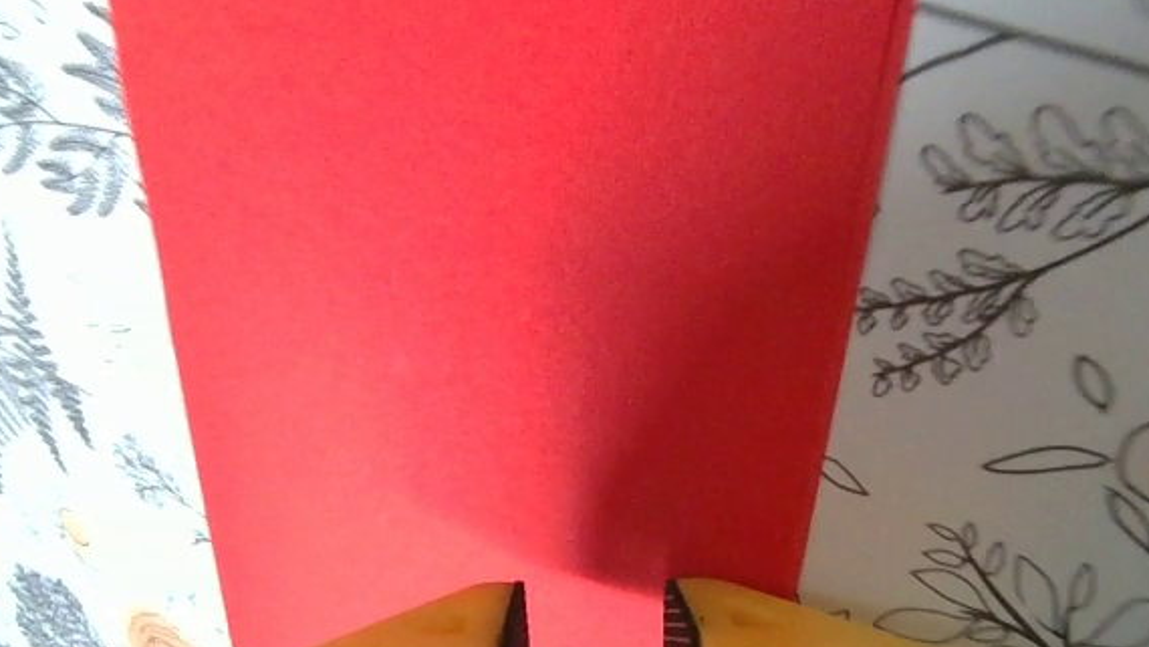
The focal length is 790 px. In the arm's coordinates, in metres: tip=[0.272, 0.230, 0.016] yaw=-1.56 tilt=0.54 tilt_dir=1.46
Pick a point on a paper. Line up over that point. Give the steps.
Paper: pixel (502, 196)
Where the gripper would land: (620, 588)
Error right in the picture ≈ -0.014 m
Error up in the picture ≈ 0.048 m
Picture right, in the arm's axes = (cos(yaw), sin(yaw)) = (cos(-1.56), sin(-1.56)) = (0.011, -1.000)
Picture up, in the arm's axes = (-sin(yaw), cos(yaw)) = (1.000, 0.011)
Move = error right · picture right + error up · picture up = -0.014 · (0.011, -1.000) + 0.048 · (1.000, 0.011) = (0.048, 0.015) m
Goal = tip + move = (0.272, 0.230) + (0.048, 0.015) = (0.320, 0.245) m
Distance to move = √(0.048² + 0.015²) = 0.050 m
Lined up before moving (within 0.02 m)? 0.050 ≥ 0.02, so no
